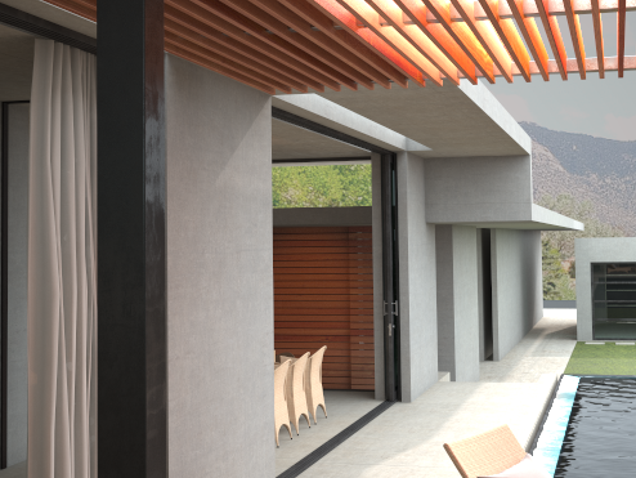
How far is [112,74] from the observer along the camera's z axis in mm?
2672

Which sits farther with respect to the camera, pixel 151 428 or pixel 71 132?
pixel 71 132

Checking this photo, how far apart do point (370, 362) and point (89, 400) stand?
1303cm

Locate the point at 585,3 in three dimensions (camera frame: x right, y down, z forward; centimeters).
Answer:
(120, -106, 505)

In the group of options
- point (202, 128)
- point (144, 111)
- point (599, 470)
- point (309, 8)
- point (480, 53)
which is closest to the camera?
point (144, 111)

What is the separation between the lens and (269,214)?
899 cm

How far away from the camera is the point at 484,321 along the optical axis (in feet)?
86.1

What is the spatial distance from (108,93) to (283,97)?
22.2 feet

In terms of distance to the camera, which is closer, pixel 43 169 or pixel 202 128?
pixel 43 169

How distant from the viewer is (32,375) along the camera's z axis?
20.7 ft

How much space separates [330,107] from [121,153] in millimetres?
8349

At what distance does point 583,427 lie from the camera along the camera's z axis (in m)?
12.9

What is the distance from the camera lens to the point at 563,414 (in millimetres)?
13811

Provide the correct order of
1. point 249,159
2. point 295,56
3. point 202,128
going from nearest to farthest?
1. point 295,56
2. point 202,128
3. point 249,159

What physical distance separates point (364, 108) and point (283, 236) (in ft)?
33.0

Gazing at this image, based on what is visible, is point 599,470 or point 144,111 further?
point 599,470

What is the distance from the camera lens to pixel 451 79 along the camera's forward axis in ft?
22.7

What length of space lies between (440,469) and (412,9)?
21.4 ft

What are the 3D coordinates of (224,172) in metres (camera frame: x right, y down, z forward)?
(-0.65, -0.47, 7.96)

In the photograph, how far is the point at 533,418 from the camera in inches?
532

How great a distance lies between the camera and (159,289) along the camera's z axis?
2.73 meters

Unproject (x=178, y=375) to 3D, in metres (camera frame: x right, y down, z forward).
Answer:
(-0.86, 0.84, 7.09)

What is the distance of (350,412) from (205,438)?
6.51 meters
